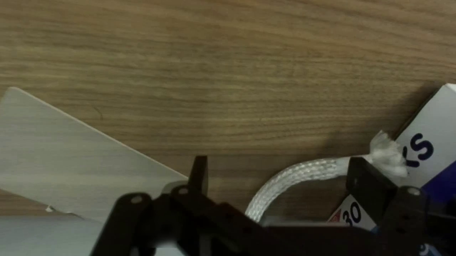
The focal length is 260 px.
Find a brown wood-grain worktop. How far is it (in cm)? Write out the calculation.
Position in the image: (228, 89)
Opposite edges: (51, 104), (419, 104)
Apparent size = 419 - 51 = 368 px
Real size ≈ 22.3 cm
Depth = focal length * real size / apparent size = 260 * 22.3 / 368 = 15.8 cm
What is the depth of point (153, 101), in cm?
15.0
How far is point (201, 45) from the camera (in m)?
0.131
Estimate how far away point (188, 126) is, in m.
0.164
